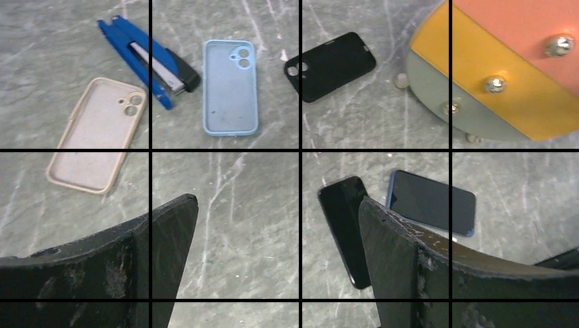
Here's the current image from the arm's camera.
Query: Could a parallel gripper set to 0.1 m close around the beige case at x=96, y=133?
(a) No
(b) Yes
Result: b
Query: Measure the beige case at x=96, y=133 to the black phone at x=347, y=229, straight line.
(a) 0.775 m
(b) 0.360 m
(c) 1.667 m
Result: b
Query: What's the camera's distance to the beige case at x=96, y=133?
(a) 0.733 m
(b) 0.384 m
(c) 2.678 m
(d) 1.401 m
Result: b
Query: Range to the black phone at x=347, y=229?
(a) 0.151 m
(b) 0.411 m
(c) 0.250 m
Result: b
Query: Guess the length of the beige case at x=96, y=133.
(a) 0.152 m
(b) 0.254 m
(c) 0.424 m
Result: a
